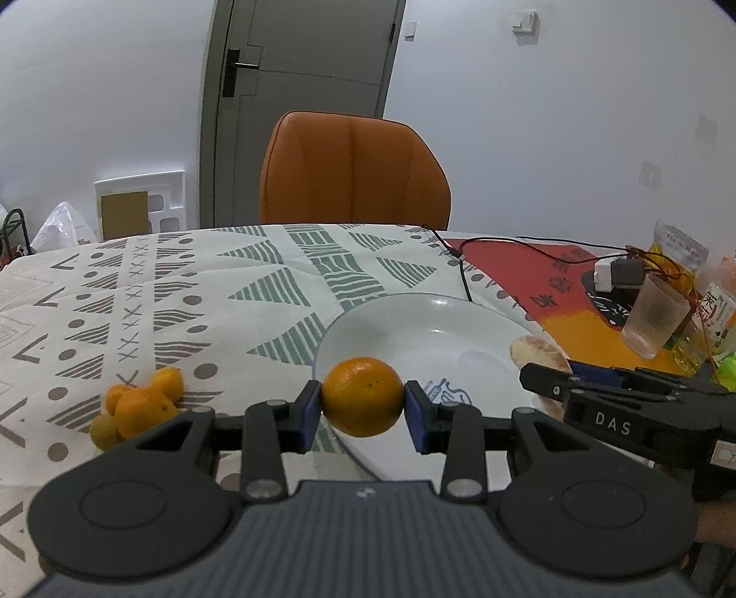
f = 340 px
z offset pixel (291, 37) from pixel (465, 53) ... 0.177 metres.
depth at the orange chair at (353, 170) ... 0.750 metres.
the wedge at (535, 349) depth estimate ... 0.225 metres.
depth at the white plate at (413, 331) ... 0.291 metres.
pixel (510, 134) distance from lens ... 0.925 metres.
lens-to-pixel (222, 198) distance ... 1.494 metres.
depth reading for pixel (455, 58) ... 1.044 metres.
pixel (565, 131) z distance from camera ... 0.743 metres.
